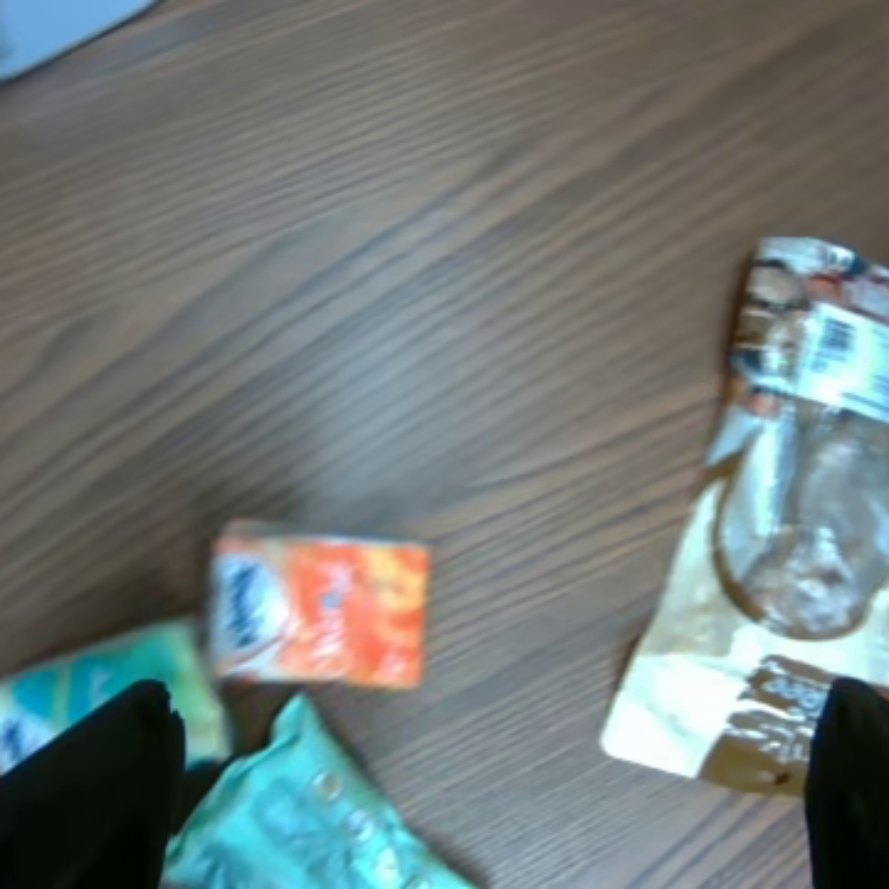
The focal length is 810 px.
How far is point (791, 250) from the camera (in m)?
0.330
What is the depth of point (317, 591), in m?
0.281
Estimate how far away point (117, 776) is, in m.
0.077
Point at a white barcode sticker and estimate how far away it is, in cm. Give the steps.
Pixel: (860, 371)
Opposite edges: (849, 409), (876, 321)
Size in the image = √((876 - 849)² + (409 - 321)²) = 92 px
True size ≈ 3.8 cm
Distance = focal length × true size / size in the image = 810 × 3.8 / 92 = 33.5 cm
